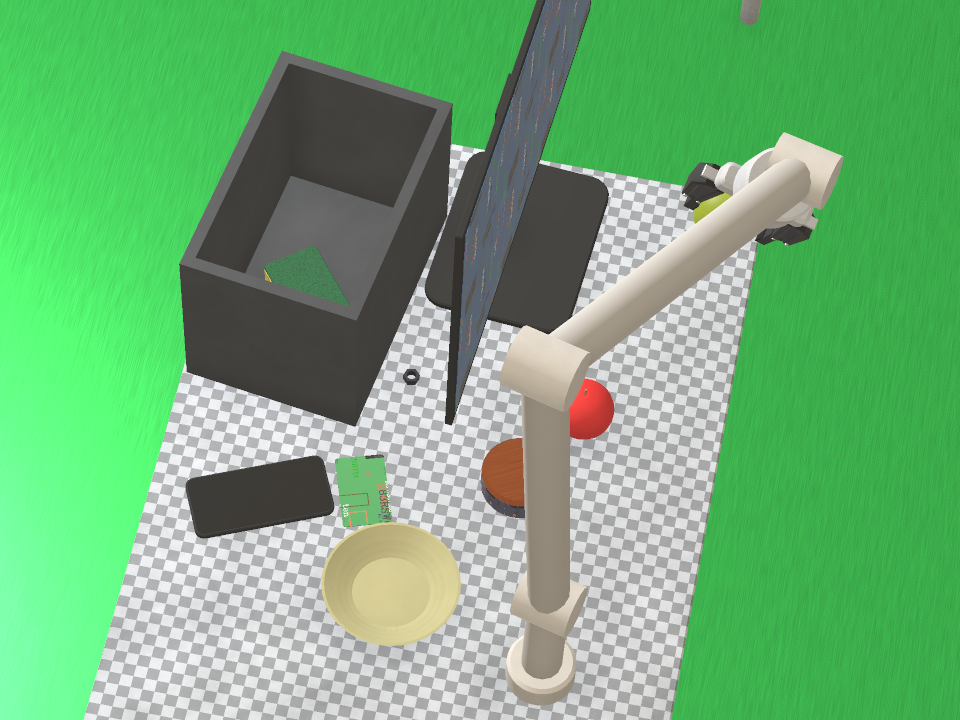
Say the depth of the phone @ <259, 496>.
~3.70 meters
Say the depth of the monitor @ <518, 208>.
~3.77 meters
Say the depth of the surface at <297, 349>.
~3.66 meters
Say the depth of the card @ <363, 490>.
~3.71 meters
Say the depth of the plate @ <391, 584>.
~3.65 meters
Say the depth of the surface at <464, 130>.
~5.06 meters
Let me know the depth of the surface at <840, 287>.
~4.94 meters
